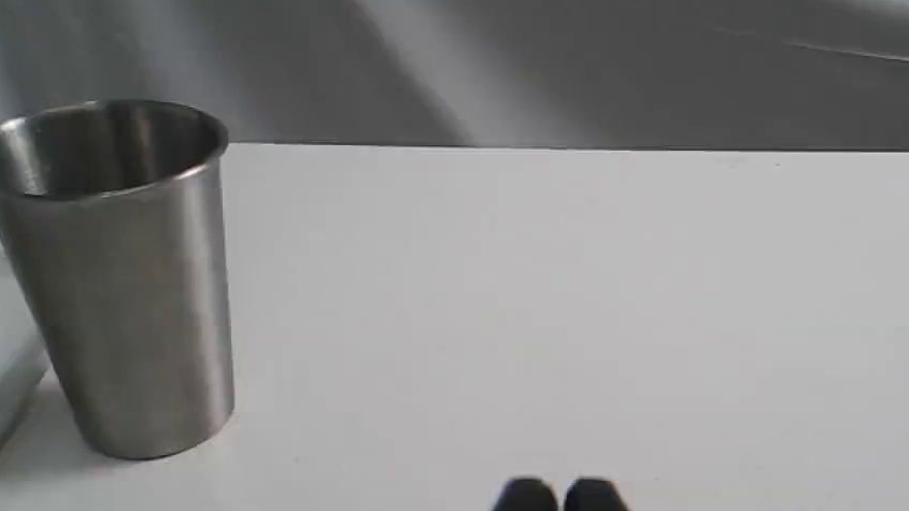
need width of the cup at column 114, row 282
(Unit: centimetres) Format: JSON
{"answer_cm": 7.5}
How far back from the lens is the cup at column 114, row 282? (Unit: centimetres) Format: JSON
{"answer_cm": 34.2}
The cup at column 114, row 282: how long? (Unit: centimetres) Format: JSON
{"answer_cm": 14.0}
